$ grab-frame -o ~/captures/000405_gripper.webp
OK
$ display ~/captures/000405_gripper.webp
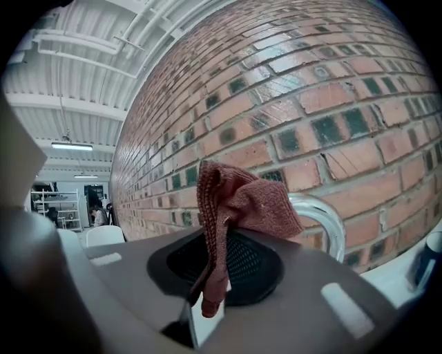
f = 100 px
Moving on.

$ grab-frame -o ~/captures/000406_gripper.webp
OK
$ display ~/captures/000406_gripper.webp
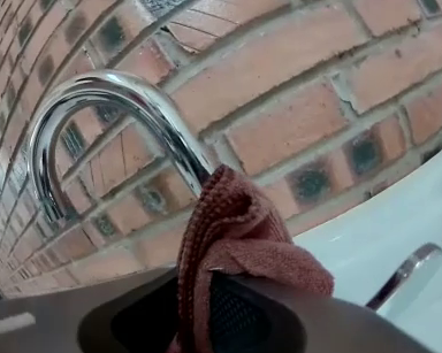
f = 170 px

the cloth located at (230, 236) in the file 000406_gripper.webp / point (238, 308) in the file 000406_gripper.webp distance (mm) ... 35
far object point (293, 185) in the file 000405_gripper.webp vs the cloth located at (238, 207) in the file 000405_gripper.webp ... point (293, 185) in the file 000405_gripper.webp
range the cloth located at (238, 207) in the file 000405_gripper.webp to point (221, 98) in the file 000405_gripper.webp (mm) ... 270
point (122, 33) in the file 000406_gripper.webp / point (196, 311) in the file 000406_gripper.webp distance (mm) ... 257
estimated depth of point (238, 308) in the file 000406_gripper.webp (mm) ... 67
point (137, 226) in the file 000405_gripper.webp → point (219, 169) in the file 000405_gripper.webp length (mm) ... 929
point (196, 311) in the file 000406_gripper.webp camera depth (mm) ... 82
